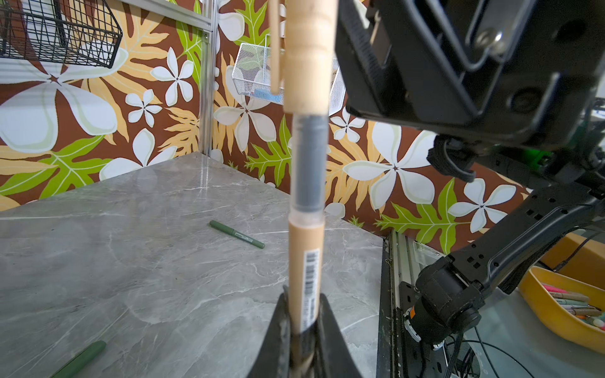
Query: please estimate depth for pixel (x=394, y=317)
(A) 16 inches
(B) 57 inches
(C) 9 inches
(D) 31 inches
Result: A
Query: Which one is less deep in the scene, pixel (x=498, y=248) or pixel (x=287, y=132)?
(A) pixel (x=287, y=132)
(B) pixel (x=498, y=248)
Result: B
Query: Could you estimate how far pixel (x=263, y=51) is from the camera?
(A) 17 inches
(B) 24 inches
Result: B
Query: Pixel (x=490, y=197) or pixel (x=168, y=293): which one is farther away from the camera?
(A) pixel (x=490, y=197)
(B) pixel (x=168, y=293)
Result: A
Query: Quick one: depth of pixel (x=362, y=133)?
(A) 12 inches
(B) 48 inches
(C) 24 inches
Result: C
